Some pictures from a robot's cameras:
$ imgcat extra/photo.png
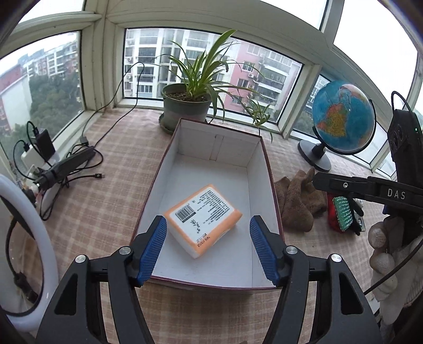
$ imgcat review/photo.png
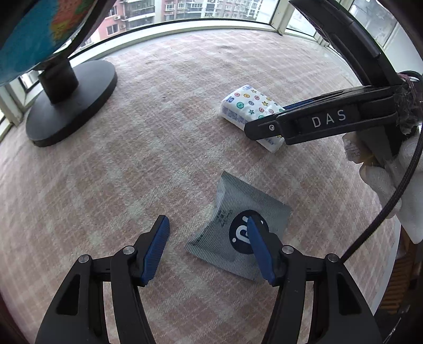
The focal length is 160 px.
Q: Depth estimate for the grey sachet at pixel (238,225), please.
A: 126 millimeters
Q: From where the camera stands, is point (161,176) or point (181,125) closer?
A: point (161,176)
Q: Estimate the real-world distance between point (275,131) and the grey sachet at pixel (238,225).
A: 82 millimeters
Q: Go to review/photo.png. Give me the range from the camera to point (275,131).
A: 121 millimeters
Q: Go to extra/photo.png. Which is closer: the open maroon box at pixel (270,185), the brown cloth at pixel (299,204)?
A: the open maroon box
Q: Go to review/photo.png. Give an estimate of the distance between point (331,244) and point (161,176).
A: 200 millimeters
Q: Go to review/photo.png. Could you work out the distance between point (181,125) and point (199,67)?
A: 126 millimeters
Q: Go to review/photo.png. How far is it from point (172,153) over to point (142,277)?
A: 112 millimeters
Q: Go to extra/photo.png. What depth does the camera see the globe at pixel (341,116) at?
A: 330 millimeters
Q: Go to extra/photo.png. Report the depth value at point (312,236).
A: 311 millimeters
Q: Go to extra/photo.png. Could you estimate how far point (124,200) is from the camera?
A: 286 millimeters
